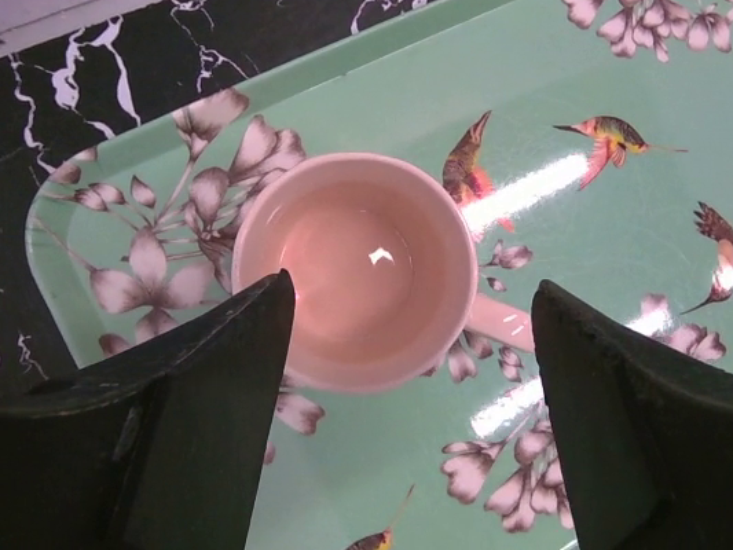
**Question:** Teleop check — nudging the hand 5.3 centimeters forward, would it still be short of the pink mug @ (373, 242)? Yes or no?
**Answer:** Yes.

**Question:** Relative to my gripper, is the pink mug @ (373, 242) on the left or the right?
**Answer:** Left.

